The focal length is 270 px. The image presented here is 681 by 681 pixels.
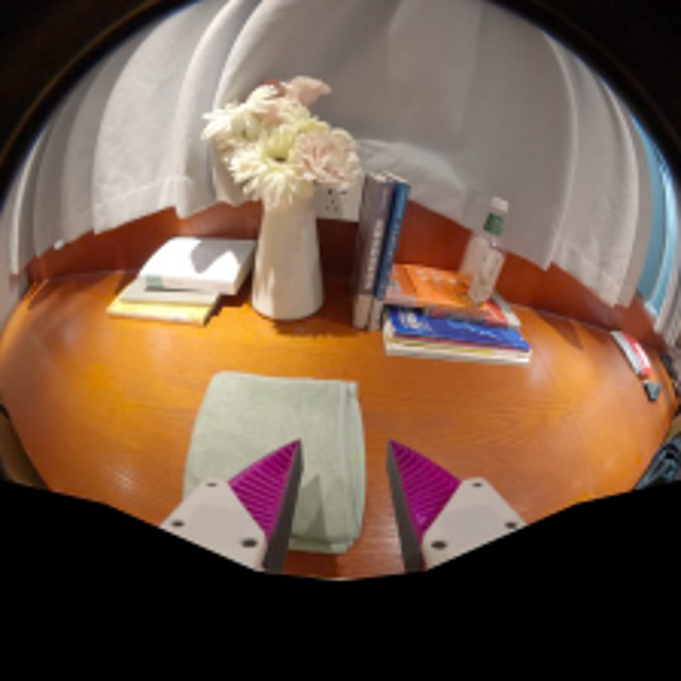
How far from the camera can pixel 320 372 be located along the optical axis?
36.3cm

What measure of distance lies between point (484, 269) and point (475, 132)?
29.4 cm

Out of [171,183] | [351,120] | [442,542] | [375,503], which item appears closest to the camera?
[442,542]

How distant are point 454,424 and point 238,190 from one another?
1.487 feet

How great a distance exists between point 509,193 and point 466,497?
20.16 inches

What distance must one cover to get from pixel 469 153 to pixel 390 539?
0.628 m

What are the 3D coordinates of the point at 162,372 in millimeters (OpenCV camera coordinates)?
(-262, 48, 325)

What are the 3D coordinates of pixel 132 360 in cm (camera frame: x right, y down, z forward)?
(-33.8, 3.3, 33.0)

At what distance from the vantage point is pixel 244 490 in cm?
9.3

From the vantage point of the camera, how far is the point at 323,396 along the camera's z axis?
31.7 cm

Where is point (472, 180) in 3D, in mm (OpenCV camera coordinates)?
(261, -314, 408)

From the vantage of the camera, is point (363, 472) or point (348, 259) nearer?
point (363, 472)

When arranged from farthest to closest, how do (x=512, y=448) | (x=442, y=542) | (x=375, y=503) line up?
(x=512, y=448), (x=375, y=503), (x=442, y=542)

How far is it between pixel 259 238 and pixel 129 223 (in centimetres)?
45.8

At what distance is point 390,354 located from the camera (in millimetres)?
404

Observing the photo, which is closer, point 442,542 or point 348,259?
point 442,542

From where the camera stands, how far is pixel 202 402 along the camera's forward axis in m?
0.299

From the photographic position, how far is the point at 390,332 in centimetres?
41.4

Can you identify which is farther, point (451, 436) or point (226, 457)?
point (451, 436)

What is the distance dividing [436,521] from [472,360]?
0.386 meters

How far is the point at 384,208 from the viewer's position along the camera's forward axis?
31.8cm

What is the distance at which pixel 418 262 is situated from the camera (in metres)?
0.546

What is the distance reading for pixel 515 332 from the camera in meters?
0.446
